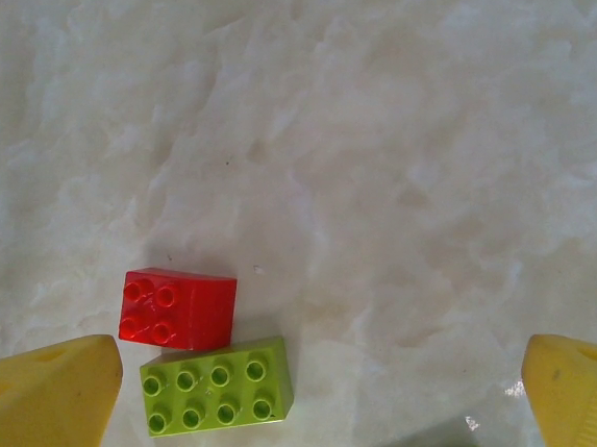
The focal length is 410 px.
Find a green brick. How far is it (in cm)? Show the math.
Location: (232, 387)
Edges: (144, 399), (289, 377)
Span in pixels = √((289 − 144)² + (399 − 377)²) = 147 px
True span ≈ 6.5 cm
Depth = focal length × true span / span in pixels = 410 × 6.5 / 147 = 18.1 cm
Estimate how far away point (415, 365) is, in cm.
18.6
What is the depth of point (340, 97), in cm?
20.1
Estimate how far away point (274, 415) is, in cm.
17.3
